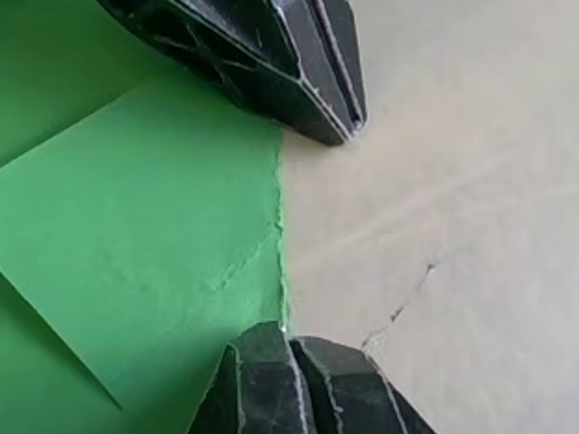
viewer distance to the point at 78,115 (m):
0.119
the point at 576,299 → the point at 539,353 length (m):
0.011
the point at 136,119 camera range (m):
0.120
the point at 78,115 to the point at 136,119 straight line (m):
0.009
